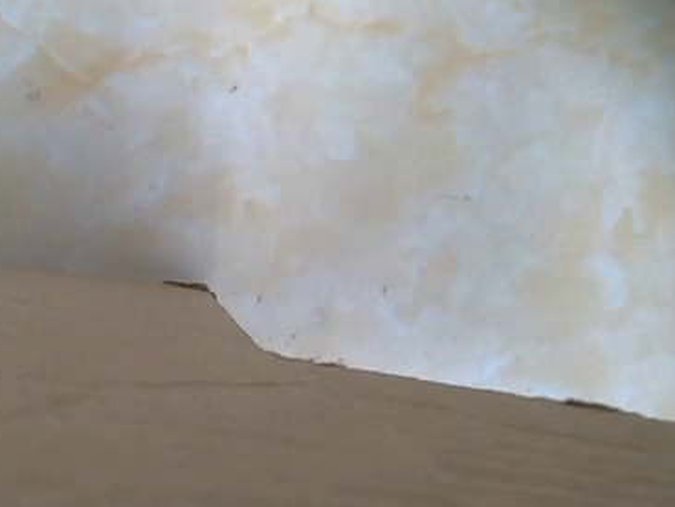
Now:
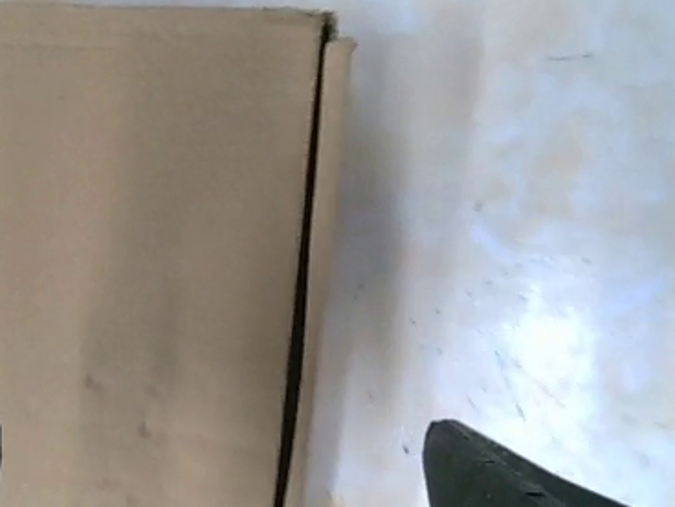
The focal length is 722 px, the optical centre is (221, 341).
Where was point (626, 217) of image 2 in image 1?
[484, 313]
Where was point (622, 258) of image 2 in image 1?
[480, 341]
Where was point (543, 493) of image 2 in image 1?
on the gripper
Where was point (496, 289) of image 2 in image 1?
[391, 352]
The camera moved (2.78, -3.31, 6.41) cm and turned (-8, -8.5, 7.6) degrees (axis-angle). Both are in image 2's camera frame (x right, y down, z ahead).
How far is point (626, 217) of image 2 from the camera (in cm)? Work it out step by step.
Match in image 1: (484, 313)
Lens distortion: small
With the camera's turn undone = (484, 313) rotated by (8, 8.5, -7.6) degrees = (606, 160)
Parallax in y = 160 − 217 = -57 px
Pixels from centre = 160 − 341 = -181 px
Depth = (focal length × move down − pixels from centre × move ahead) ÷ parallax = (722 × (-3.31) − (-181) × 6.41) ÷ (-57) = (-2389.82 − (-1160.21)) ÷ (-57) = -1229.61 ÷ (-57) = 21.6 cm
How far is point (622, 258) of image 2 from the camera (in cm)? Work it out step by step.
Match in image 1: (480, 341)
Lens distortion: small
With the camera's turn undone = (480, 341) rotated by (8, 8.5, -7.6) degrees = (604, 191)
Parallax in y = 191 − 258 = -67 px
Pixels from centre = 191 − 341 = -150 px
Depth = (focal length × move down − pixels from centre × move ahead) ÷ parallax = (722 × (-3.31) − (-150) × 6.41) ÷ (-67) = (-2389.82 − (-961.5)) ÷ (-67) = -1428.32 ÷ (-67) = 21.3 cm
